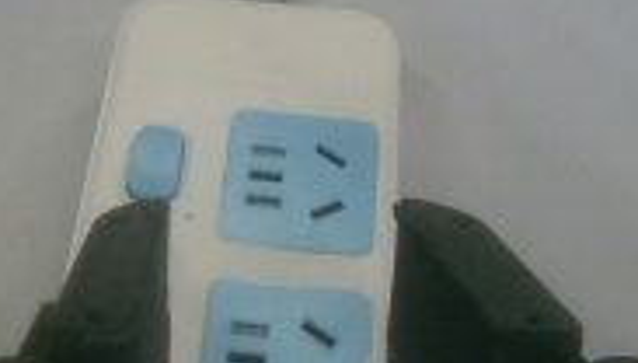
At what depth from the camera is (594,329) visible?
0.196 metres

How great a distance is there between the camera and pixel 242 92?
178 millimetres

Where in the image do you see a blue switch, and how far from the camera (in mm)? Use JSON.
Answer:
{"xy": [151, 162], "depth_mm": 166}

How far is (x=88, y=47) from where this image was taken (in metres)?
0.212

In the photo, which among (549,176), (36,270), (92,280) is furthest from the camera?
(549,176)

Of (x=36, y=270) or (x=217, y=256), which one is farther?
(x=36, y=270)

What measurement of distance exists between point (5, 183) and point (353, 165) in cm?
9.2

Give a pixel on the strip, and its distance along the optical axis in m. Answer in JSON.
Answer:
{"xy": [263, 68], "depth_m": 0.182}

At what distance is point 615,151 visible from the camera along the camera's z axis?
0.220 meters

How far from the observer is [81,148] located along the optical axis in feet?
0.649

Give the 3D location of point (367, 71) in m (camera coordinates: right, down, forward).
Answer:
(0.011, -0.026, 0.186)

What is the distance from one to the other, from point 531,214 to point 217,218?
0.089 meters

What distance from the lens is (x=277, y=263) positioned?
0.526 feet

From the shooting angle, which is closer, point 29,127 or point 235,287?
point 235,287

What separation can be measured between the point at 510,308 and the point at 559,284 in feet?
0.423

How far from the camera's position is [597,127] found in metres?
0.222

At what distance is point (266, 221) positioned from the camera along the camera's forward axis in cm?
16.4

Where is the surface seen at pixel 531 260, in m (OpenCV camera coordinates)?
(0.053, 0.020, 0.202)

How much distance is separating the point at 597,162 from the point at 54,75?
0.498 ft
